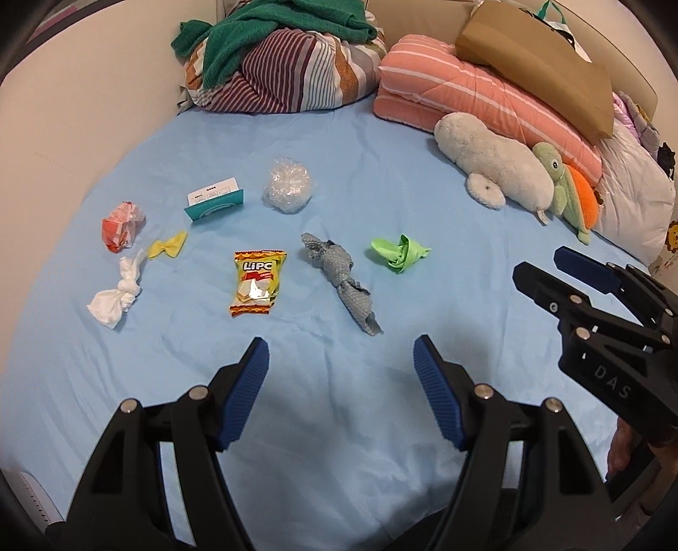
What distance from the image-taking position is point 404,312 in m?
0.30

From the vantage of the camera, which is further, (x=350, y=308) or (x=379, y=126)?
(x=379, y=126)

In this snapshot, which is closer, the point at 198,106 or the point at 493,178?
the point at 493,178

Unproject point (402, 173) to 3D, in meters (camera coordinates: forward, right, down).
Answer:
(0.432, 0.110, -0.183)

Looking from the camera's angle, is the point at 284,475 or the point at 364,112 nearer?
the point at 284,475

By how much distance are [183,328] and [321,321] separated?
17.4 centimetres

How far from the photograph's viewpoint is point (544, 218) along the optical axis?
406 millimetres

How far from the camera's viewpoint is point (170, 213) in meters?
0.37

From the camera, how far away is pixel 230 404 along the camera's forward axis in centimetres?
7.2

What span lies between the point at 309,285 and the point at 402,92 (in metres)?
0.47

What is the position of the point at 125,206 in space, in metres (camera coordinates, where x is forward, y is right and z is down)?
(0.308, -0.356, -0.115)

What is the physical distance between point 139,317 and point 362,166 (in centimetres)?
43.4

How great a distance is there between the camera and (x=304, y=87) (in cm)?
47.3

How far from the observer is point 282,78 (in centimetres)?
45.6

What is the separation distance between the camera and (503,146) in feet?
1.23

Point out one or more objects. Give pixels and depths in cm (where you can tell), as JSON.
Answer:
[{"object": "plain cream wall", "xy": [85, 110]}, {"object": "light blue fitted sheet", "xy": [339, 178], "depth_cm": 41.7}, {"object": "green knitted garment", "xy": [237, 44]}, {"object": "Lipo snack packet", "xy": [255, 282], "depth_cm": 28.3}, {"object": "white fluffy plush toy", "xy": [495, 161], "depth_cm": 38.1}, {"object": "folded pink striped quilt", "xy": [466, 93], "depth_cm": 39.0}]

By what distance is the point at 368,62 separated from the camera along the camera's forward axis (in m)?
0.50

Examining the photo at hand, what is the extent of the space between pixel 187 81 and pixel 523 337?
960 millimetres
